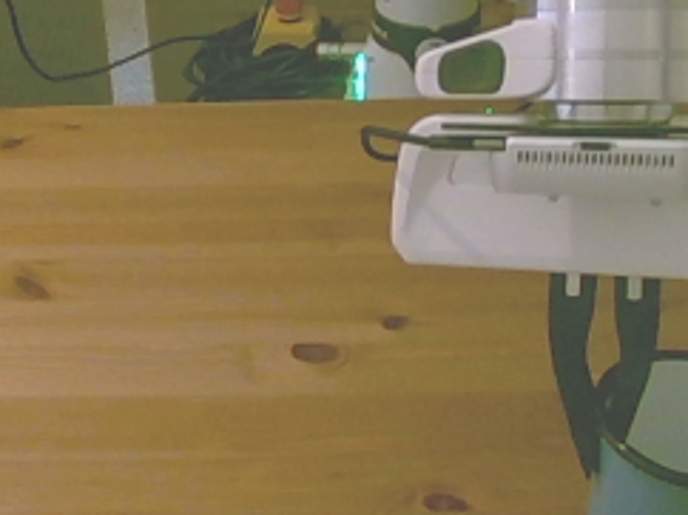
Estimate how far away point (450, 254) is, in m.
0.536
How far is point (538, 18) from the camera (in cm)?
49.2
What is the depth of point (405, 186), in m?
0.536
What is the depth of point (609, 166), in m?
0.506
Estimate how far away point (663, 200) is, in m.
0.497
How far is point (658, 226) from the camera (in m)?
0.499
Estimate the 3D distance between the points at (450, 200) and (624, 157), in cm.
8.1
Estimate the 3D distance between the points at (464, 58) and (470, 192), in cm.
6.4
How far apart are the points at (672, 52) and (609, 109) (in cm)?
3.5
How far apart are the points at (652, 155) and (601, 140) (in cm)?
2.7
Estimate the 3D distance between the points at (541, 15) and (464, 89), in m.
0.047
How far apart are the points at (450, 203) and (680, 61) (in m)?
0.121
